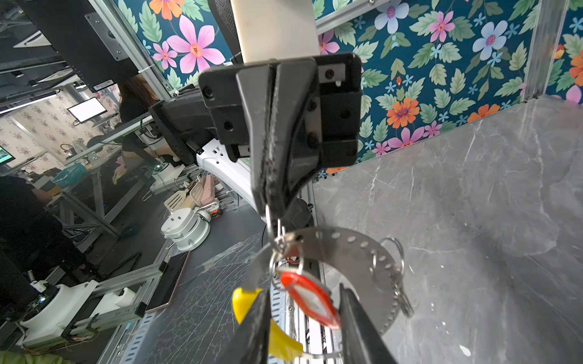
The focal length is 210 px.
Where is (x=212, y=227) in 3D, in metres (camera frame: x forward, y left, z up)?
(0.764, 0.270, -0.150)

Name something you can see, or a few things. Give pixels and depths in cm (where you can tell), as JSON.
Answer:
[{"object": "small silvery key", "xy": [402, 300]}, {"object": "yellow arc segment", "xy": [283, 343], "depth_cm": 10.1}, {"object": "small silvery split ring", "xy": [279, 229]}, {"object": "red oblong plastic tag", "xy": [311, 301]}]

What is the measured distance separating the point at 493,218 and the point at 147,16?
0.887m

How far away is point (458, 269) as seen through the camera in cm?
36.1

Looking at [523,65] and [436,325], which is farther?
[523,65]

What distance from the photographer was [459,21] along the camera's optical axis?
1.751 feet

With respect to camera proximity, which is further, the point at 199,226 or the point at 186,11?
the point at 199,226

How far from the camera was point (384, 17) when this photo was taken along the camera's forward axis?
535mm

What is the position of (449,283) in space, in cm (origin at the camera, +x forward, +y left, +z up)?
(35.2, -27.1, -16.4)

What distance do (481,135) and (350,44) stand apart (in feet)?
1.415

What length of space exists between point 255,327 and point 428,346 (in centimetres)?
37.4

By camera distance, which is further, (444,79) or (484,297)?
(444,79)

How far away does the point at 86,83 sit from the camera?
63.9 centimetres

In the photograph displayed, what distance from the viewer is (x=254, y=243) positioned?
61.9 centimetres

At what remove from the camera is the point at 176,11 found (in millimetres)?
536

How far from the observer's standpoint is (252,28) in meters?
0.123

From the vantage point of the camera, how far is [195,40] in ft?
1.866

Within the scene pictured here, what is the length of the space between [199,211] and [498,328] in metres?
0.829
